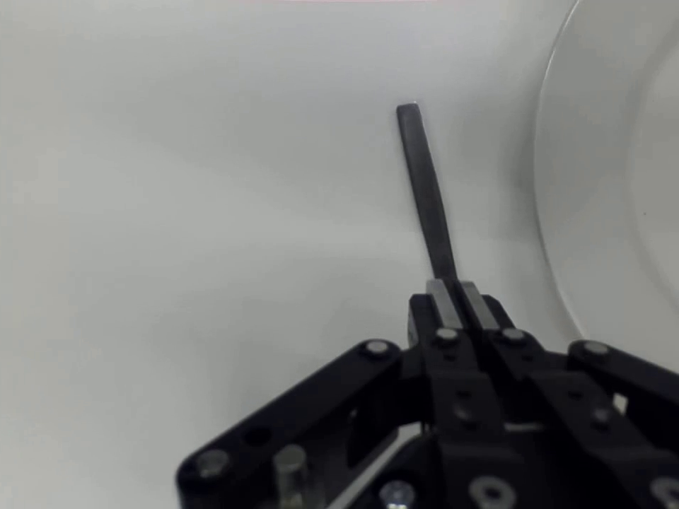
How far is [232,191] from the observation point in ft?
0.71

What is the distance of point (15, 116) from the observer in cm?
22.6

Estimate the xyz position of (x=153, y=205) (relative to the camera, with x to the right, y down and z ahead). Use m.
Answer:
(-0.083, -0.022, 0.219)

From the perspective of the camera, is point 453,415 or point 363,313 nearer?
point 453,415

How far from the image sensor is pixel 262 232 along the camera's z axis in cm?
21.5

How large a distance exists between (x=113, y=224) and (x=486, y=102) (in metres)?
0.17

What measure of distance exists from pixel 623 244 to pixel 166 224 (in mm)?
195

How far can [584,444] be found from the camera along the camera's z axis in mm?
80

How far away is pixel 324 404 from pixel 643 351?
6.09 inches

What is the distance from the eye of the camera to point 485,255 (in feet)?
0.68

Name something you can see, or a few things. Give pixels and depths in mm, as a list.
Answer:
- plate [582,176]: 192 mm
- dark handle [427,191]: 210 mm

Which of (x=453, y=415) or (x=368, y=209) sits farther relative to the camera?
(x=368, y=209)

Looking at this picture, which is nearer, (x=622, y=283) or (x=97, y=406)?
(x=622, y=283)

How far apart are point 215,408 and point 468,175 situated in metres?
0.15

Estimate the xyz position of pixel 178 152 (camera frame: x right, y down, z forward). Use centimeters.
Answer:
(-7.2, -4.6, 22.0)

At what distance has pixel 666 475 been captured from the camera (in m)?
0.07

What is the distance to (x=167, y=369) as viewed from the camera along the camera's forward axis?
0.22m

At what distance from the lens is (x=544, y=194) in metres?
0.19
